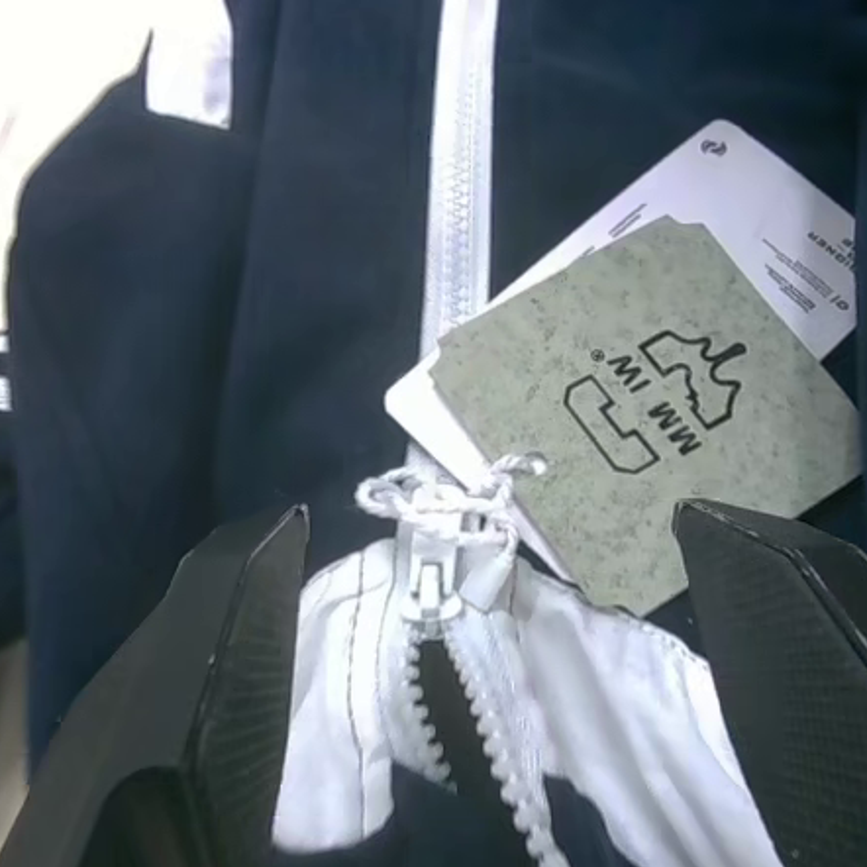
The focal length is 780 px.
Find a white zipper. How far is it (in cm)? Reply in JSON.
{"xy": [458, 179], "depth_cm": 16.7}
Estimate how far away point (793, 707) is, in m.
0.074
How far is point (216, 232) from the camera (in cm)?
16.0
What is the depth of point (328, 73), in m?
0.175
